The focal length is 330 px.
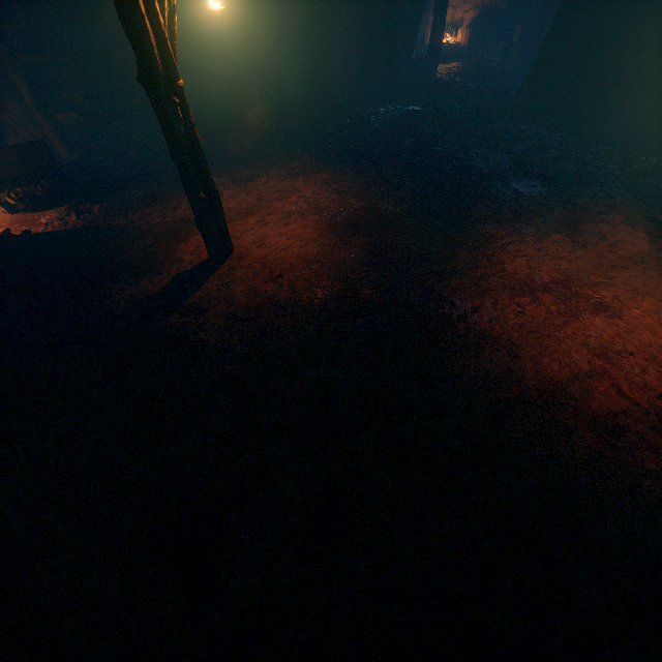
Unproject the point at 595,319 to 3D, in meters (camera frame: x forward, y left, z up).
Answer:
(5.46, -4.36, 0.20)

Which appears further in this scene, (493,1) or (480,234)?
(493,1)

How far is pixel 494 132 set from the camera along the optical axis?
1066 cm

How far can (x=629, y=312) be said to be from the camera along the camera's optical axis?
5.52 metres

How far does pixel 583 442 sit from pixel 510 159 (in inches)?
328

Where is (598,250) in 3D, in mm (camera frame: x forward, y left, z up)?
(6648, -5371, 1610)

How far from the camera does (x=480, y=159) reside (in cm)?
939

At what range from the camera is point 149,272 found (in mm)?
6691

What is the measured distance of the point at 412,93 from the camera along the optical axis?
13.7 metres

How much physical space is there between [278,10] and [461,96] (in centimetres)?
748

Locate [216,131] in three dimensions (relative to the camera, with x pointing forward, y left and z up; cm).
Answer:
(1034, 357, 622)

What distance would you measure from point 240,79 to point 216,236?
728cm

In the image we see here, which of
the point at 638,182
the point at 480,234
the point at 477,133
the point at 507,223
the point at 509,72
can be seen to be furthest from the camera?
the point at 509,72

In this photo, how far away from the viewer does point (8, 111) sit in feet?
32.0

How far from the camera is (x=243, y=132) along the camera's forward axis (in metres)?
9.89

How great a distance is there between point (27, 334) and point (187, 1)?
9624mm

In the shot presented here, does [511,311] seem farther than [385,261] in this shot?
No

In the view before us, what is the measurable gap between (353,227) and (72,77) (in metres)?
8.84

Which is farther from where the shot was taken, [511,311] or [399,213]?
[399,213]

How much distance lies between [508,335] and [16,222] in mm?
11198

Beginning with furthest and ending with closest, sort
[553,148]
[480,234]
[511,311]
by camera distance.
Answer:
[553,148]
[480,234]
[511,311]

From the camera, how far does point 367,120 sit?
1145 cm

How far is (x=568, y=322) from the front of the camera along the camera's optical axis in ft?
17.9
